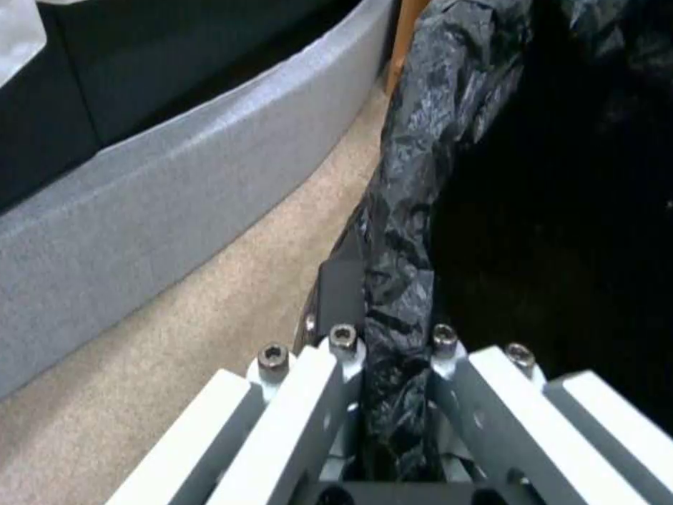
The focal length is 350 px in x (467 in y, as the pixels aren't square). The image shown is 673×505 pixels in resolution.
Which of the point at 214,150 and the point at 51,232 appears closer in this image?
the point at 51,232

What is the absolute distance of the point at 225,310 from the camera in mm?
531

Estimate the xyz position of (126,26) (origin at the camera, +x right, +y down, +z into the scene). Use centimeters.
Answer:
(-22.5, -18.3, 37.0)

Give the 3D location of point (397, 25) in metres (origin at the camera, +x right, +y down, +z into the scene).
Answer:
(0.161, -0.452, 0.919)

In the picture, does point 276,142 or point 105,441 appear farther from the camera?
point 276,142

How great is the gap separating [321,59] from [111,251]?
40.1 cm

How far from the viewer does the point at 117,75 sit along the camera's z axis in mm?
385

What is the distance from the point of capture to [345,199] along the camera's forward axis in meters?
0.69

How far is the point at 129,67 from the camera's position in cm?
39.3

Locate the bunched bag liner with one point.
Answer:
[410,212]

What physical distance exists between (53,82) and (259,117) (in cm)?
24.7

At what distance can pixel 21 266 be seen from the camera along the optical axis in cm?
35.9

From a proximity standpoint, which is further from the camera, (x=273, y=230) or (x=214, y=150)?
(x=273, y=230)

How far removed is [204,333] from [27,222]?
227 millimetres

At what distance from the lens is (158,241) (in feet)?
1.56

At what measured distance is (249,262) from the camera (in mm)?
583

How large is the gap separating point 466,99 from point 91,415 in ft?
1.64

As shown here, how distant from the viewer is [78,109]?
1.187 ft
